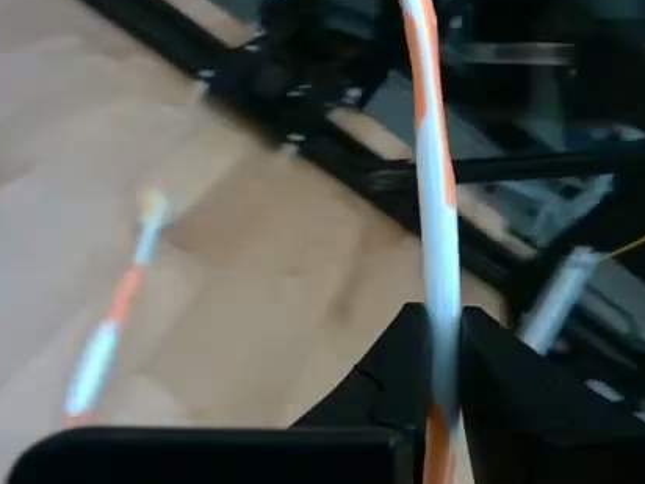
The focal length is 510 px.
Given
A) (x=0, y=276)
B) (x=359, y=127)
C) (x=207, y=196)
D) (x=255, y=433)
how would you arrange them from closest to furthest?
1. (x=255, y=433)
2. (x=0, y=276)
3. (x=207, y=196)
4. (x=359, y=127)

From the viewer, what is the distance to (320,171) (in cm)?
56.4

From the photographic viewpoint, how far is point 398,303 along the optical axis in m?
0.487

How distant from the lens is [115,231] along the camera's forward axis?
0.384 metres

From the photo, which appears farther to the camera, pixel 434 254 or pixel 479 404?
pixel 434 254

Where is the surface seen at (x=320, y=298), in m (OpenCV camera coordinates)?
(-0.001, 0.048, 0.440)

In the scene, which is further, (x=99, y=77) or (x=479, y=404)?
(x=99, y=77)

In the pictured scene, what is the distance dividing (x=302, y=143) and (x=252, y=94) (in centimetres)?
7.2

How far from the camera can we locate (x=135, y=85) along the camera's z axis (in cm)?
50.1

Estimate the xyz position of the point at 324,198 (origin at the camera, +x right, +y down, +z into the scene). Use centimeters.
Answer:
(0.4, -4.6, 53.9)

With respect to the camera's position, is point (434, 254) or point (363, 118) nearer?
point (434, 254)

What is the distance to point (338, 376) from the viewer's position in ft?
1.299

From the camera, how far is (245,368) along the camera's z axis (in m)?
0.362

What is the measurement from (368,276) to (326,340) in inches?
3.96

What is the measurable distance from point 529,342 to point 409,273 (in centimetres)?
14.7

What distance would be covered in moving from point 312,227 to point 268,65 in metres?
0.176

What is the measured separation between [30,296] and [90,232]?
0.063 m

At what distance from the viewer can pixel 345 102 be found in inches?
27.10

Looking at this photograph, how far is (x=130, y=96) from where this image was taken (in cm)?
48.7

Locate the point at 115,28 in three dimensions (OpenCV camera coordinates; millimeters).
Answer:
(-208, -216, 543)

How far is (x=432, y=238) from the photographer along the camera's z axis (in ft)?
0.324

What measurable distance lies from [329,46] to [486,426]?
0.451 meters

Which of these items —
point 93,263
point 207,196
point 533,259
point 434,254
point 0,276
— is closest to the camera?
point 434,254
